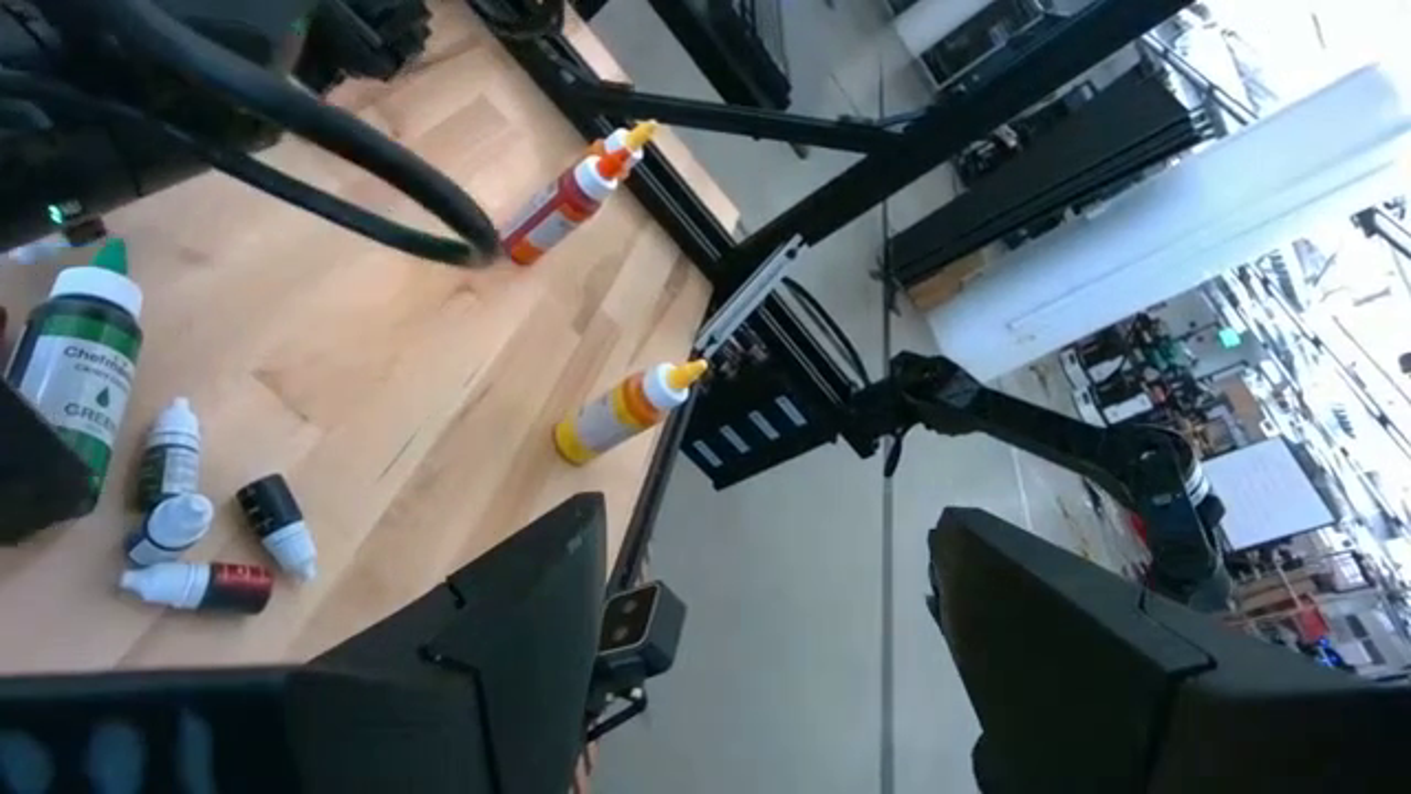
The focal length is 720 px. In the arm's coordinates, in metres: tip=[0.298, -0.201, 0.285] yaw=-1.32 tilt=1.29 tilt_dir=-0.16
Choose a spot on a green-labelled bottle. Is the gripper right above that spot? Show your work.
Green-labelled bottle: pixel (91, 351)
Where the gripper would land: below the image
Error right in the image ≈ -0.070 m
Error up in the image ≈ 0.128 m
Image right, in the arm's axes = (cos(yaw), sin(yaw)) = (cos(-1.32), sin(-1.32)) = (0.248, -0.969)
Image up, in the arm's axes = (-sin(yaw), cos(yaw)) = (0.969, 0.248)
Move = error right × image right + error up × image up = -0.070 × (0.248, -0.969) + 0.128 × (0.969, 0.248) = (0.107, 0.100) m
New position = tip + move = (0.298, -0.201) + (0.107, 0.100) = (0.405, -0.101) m
Distance to move = √(0.107² + 0.100²) = 0.146 m
Lined up (within 0.02 m)? 0.146 ≥ 0.02, so no
